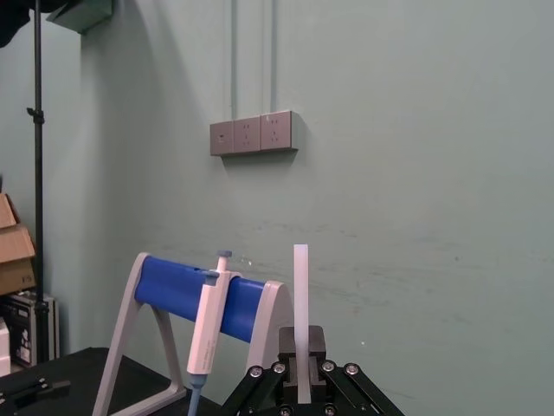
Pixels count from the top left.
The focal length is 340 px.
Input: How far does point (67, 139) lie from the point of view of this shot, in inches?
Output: Estimated at 57.3 inches.
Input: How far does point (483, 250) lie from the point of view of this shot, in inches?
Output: Estimated at 23.7 inches.
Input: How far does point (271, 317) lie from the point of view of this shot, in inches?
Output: Estimated at 14.6 inches.
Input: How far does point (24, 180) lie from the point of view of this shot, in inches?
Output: Estimated at 67.1 inches.
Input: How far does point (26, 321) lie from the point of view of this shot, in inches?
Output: Estimated at 56.6 inches.
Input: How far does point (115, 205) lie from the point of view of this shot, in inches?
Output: Estimated at 49.4 inches.
